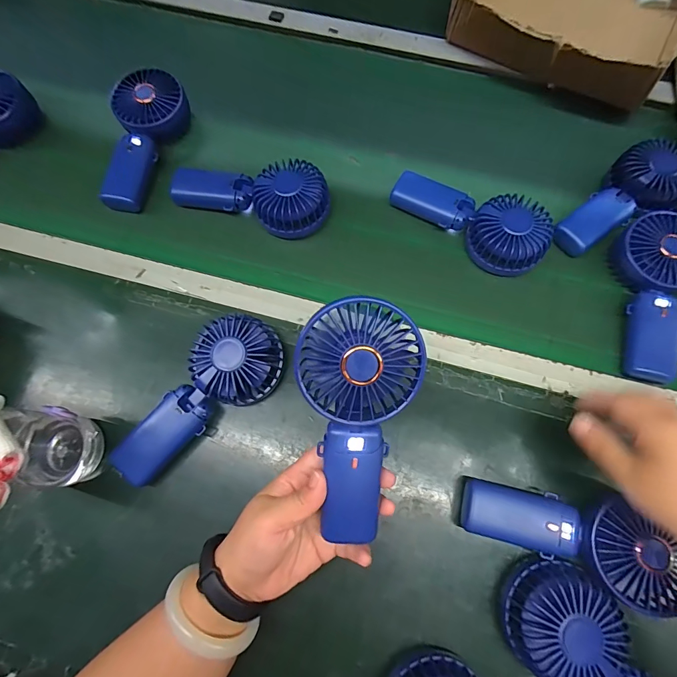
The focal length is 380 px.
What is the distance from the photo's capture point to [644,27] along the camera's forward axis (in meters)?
0.56

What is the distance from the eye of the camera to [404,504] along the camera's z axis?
0.35 meters

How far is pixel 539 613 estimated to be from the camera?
294mm

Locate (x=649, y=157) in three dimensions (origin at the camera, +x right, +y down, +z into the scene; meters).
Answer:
(0.358, -0.209, 0.434)

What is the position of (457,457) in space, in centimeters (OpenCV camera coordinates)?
(11.5, 11.5, 36.5)

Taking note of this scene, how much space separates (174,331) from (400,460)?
0.27m

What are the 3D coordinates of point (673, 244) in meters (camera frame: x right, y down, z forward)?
(0.351, -0.098, 0.394)

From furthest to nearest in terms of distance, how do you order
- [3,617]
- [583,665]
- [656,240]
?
[656,240] > [3,617] > [583,665]

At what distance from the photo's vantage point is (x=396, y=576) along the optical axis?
0.34m

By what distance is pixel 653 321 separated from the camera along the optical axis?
1.267ft

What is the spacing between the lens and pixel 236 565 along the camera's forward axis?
0.27m

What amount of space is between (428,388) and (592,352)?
190 millimetres

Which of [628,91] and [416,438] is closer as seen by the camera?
[416,438]

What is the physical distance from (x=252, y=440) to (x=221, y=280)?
0.18 meters

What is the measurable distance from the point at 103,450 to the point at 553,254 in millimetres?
527

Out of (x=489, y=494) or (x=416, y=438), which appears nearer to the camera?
(x=489, y=494)

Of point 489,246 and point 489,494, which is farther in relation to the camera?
point 489,246

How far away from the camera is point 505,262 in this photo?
16.10 inches

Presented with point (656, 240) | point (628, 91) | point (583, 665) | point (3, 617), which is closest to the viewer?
point (583, 665)

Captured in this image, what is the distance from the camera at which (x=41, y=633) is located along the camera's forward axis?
317 millimetres

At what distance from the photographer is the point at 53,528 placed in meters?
0.34

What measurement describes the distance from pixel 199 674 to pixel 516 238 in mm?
468

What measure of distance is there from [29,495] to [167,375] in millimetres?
156
